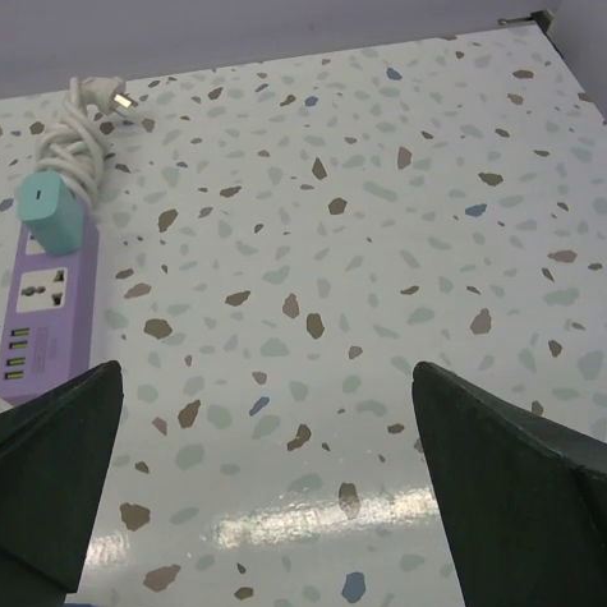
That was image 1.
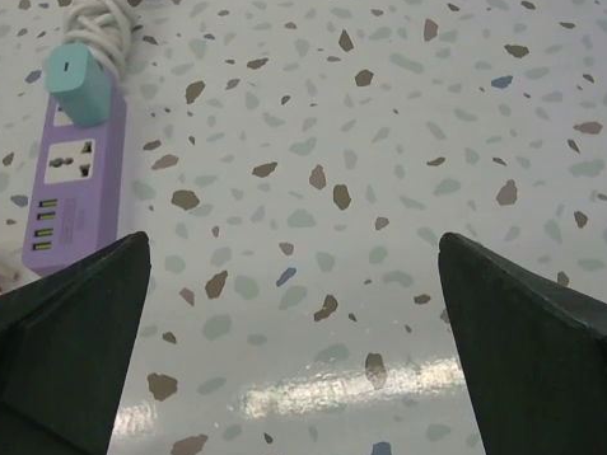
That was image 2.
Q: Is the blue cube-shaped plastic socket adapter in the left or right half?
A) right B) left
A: B
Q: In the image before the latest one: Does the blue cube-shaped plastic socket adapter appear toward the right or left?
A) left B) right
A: A
